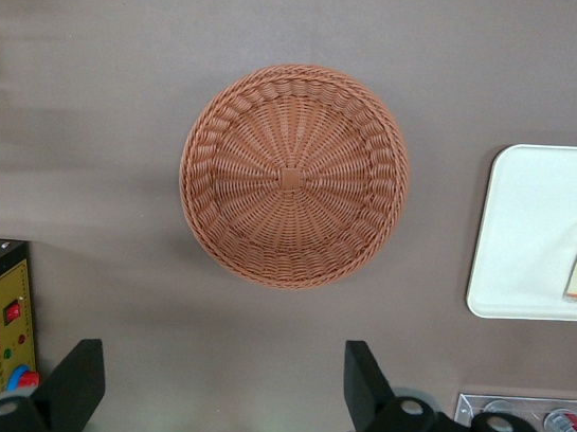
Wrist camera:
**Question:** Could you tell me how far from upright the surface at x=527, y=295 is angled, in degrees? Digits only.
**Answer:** 90

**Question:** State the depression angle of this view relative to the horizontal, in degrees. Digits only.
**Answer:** 74

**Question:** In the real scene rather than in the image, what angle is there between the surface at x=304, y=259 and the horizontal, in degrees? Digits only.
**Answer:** 46

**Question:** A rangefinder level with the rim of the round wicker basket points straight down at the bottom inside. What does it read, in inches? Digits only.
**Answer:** 1.8

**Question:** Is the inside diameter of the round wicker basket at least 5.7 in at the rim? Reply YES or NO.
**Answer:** YES.

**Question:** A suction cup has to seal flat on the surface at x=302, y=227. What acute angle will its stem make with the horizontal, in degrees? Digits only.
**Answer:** 88

